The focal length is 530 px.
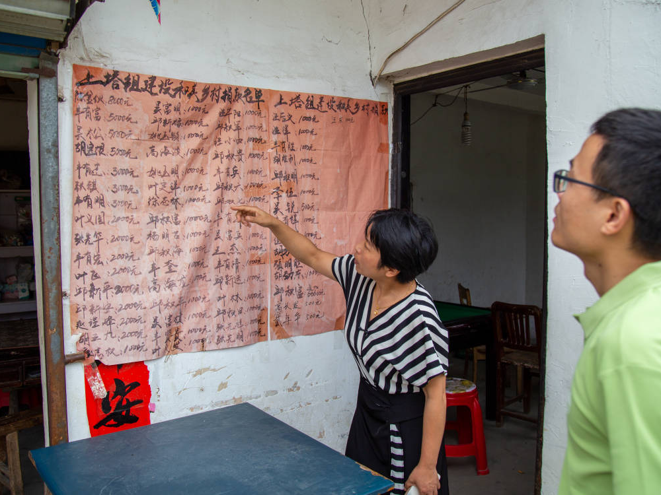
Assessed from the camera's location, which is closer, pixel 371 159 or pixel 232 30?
pixel 232 30

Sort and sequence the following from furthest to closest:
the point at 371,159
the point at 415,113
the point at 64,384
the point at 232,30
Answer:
the point at 415,113 → the point at 371,159 → the point at 232,30 → the point at 64,384

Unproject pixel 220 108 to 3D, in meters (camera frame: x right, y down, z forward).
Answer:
(-0.57, -0.72, 2.73)

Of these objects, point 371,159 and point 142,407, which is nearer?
point 142,407

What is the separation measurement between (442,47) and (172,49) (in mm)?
1440

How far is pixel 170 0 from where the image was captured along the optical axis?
2.59 m

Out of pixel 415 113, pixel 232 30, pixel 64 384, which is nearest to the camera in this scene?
pixel 64 384

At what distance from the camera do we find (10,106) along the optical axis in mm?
6413

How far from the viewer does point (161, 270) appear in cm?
260

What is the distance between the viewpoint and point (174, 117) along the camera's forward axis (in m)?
2.60

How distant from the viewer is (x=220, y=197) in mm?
2753

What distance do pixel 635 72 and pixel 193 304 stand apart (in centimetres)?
224

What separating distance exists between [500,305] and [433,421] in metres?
2.82

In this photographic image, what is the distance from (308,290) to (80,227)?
1.27m

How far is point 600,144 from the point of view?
3.28 feet

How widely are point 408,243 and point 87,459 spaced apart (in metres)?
1.33

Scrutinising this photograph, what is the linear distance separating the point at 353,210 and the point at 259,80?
944 millimetres

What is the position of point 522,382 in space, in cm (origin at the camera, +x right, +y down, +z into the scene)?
(179, 126, 493)

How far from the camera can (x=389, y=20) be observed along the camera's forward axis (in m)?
3.23

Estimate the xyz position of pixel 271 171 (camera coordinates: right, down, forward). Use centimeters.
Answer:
(-33, -42, 293)

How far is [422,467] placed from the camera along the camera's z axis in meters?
1.94

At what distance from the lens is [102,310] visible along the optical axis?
243cm
